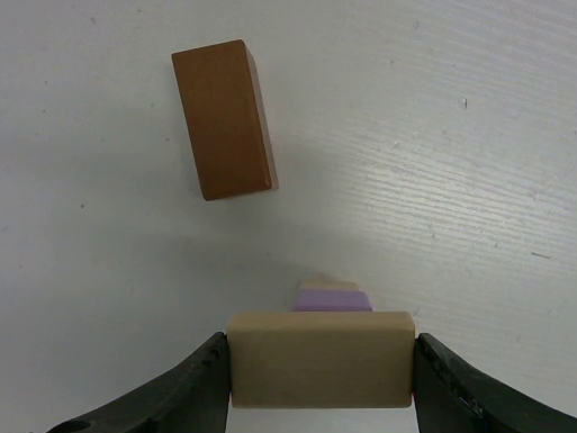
If a tool sweeps the dark reddish-brown block at (x=225, y=118) rightward in the camera image, does the dark reddish-brown block at (x=225, y=118) get closer to the pale tan block at (x=322, y=371)?
[A] yes [B] no
[A] yes
Suppose this picture is shown in an ordinary, unmirrored preview. Does the pale tan block at (x=322, y=371) appear on the left or right side of the dark reddish-brown block at (x=225, y=118)?
[A] right [B] left
[A] right
